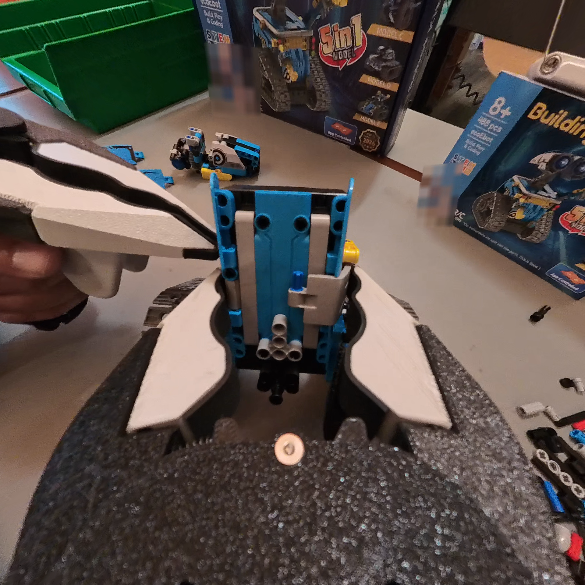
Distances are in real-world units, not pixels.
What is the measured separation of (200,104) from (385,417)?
0.545 m

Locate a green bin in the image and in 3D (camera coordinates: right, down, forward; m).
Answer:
(111, 63), at (-0.245, -0.310, 0.332)

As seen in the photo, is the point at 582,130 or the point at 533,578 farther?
the point at 582,130

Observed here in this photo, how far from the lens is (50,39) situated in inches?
15.85

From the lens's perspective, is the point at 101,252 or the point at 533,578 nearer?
the point at 533,578

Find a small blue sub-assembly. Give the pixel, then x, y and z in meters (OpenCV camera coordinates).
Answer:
[218,155], at (-0.089, -0.166, 0.297)

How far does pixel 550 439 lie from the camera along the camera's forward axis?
174 millimetres

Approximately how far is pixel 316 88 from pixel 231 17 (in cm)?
14.6

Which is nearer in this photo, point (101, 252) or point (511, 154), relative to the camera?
point (101, 252)

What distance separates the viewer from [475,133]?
0.240 meters

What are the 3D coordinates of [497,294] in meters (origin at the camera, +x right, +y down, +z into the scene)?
(0.203, 0.002, 0.243)

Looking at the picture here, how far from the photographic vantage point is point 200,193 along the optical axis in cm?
31.3

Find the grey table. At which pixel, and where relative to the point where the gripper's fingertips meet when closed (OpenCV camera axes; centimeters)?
(443, 285), offset (15.4, 0.8, 9.6)

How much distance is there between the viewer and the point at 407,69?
0.868 feet

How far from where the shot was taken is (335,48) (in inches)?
11.28

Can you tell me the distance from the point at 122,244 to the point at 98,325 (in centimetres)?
16.3

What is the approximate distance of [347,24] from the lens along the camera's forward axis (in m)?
0.264

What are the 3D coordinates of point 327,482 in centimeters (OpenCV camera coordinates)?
(0.7, 3.6, 4.7)

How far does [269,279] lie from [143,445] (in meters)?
0.072

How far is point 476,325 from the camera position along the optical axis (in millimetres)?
226
